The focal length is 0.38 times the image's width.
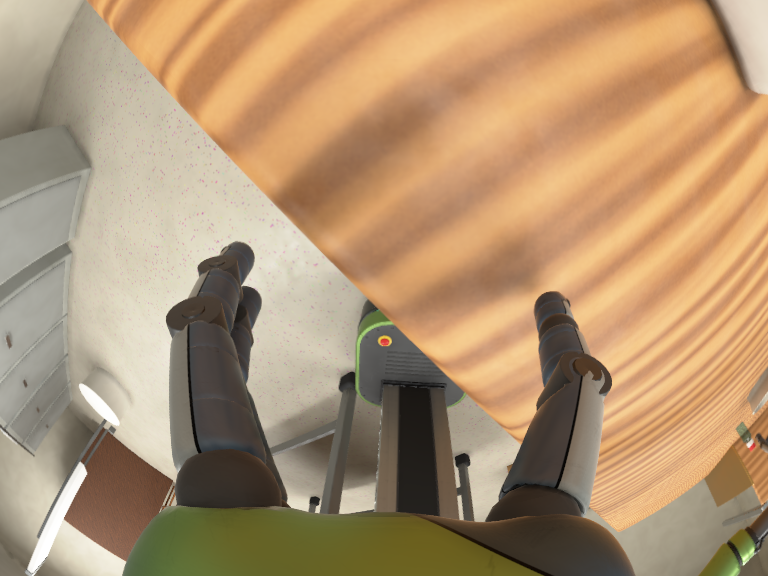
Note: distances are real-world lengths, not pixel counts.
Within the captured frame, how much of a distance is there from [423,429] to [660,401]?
82.9 centimetres

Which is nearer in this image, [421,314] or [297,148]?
[297,148]

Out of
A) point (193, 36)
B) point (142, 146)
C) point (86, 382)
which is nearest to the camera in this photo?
point (193, 36)

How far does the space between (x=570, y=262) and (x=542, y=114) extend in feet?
0.269

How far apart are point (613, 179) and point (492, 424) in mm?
1910

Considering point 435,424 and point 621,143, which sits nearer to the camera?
point 621,143

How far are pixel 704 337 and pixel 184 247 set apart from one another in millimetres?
1645

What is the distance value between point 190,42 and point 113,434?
17.565 feet

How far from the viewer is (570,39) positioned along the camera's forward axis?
0.274 ft

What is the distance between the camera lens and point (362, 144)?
0.120m

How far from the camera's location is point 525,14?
8.1 centimetres

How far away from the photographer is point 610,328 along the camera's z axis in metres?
0.162

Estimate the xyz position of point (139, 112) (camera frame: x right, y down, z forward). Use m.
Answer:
(-1.131, -0.812, 0.832)

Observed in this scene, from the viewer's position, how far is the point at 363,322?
41.84 inches

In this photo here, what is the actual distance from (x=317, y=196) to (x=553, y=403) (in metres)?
0.127

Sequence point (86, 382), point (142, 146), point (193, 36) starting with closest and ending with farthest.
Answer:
point (193, 36), point (142, 146), point (86, 382)

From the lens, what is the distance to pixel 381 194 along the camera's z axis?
0.131 metres

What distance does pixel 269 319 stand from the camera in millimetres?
1330

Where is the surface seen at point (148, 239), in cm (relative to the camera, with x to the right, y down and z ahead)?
(-121.3, -25.0, 114.5)

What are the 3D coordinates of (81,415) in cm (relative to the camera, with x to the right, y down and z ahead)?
(-523.9, 220.8, 271.2)

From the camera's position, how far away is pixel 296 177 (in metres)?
0.128

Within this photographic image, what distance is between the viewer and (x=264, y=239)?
1.133m

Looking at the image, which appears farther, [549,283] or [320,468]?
[320,468]
